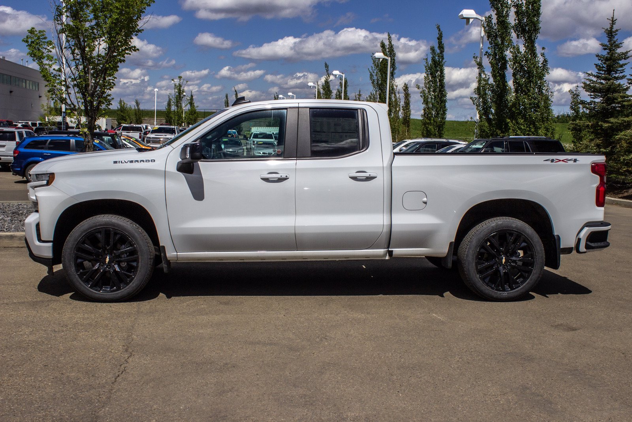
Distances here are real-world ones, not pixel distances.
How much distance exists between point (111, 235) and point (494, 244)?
3.81 m

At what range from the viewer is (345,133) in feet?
18.7

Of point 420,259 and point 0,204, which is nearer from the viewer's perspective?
point 420,259

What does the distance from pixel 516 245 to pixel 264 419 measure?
11.4 feet

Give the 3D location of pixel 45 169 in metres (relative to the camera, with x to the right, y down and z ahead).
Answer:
(-2.62, -0.41, 5.47)

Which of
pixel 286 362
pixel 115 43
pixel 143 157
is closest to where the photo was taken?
pixel 286 362

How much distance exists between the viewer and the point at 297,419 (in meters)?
3.35

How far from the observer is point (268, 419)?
11.0 ft

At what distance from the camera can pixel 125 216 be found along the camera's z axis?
5809 mm

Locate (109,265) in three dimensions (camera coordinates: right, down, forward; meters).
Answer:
(-2.02, 0.54, 5.53)

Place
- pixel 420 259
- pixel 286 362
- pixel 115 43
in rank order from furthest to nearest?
pixel 115 43, pixel 420 259, pixel 286 362

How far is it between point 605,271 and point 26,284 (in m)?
7.12

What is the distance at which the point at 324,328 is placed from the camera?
4953mm

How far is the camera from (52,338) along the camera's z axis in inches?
181

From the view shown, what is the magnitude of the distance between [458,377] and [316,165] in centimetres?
247

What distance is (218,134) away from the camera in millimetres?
5590

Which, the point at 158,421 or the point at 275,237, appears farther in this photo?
the point at 275,237

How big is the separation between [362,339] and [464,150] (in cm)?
1739

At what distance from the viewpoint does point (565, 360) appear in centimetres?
430

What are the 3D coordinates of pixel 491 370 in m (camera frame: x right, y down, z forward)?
(1.27, 1.16, 4.09)

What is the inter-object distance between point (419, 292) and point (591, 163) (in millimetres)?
2215

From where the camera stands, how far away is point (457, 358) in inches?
170
